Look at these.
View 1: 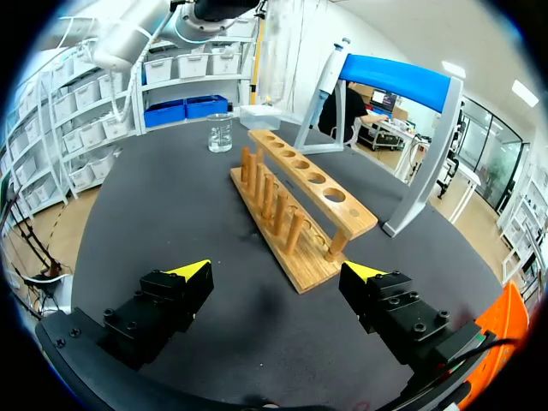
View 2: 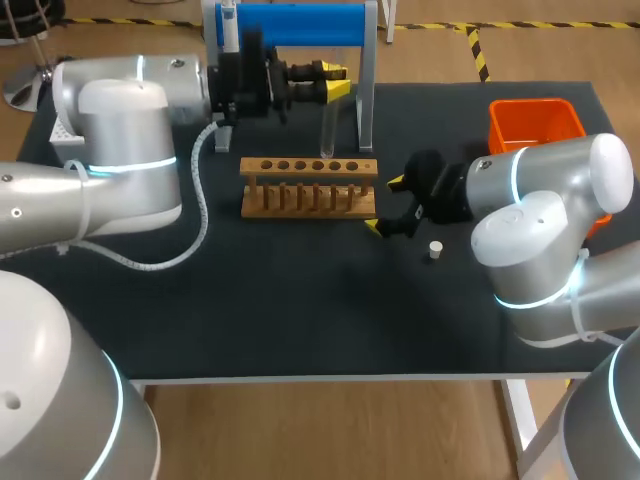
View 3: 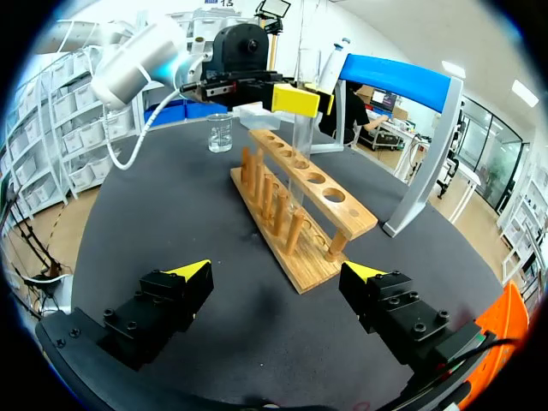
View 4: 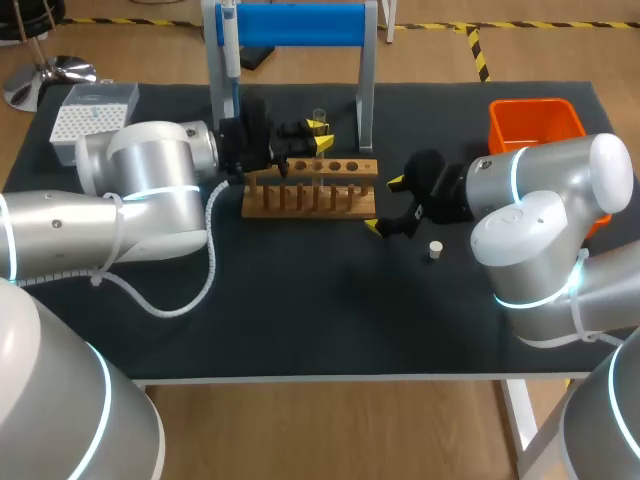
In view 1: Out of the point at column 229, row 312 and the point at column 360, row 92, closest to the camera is the point at column 229, row 312.
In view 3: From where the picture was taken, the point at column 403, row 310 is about 0.047 meters away.
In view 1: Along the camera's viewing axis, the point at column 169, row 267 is 0.170 meters out.
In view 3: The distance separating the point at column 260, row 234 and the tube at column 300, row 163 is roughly 0.101 meters.
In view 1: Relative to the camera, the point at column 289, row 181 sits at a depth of 0.334 meters.
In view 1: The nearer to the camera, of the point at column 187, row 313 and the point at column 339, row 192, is the point at column 187, row 313.
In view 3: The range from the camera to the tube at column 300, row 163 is 0.201 meters.
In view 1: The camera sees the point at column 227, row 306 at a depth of 0.149 meters.
